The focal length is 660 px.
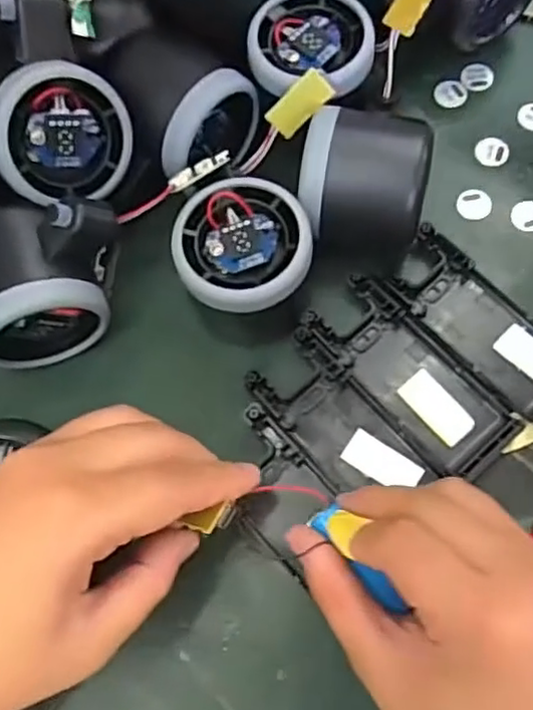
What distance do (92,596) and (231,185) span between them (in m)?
0.17

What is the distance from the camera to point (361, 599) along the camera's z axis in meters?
0.23

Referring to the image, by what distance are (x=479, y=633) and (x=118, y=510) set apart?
0.366 feet

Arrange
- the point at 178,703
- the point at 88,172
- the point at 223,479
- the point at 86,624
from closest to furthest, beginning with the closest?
1. the point at 86,624
2. the point at 223,479
3. the point at 178,703
4. the point at 88,172

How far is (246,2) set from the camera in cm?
31.5

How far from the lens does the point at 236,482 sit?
23.0 centimetres

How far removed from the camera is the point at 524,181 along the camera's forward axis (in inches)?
13.04

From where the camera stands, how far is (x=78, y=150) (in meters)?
0.29

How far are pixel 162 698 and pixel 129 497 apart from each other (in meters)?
0.12

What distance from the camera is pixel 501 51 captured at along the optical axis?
359mm

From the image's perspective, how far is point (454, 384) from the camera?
29.6 centimetres

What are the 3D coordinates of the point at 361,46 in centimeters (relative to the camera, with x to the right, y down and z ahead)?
(4.3, -13.9, 30.2)

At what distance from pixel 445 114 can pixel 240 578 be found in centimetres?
25.5

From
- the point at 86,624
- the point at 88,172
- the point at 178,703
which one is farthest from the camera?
the point at 88,172

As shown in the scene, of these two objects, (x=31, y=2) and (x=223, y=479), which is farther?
(x=31, y=2)

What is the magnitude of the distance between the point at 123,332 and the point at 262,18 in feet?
0.53

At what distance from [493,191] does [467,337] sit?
0.08 meters

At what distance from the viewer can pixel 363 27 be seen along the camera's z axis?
0.30m

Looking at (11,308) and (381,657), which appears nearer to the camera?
(381,657)

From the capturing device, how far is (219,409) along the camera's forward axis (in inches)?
12.06

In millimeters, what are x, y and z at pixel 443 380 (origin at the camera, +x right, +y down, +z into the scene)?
(80, 12, 297)

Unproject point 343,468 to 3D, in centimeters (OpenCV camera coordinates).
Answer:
(3.4, 5.0, 28.8)
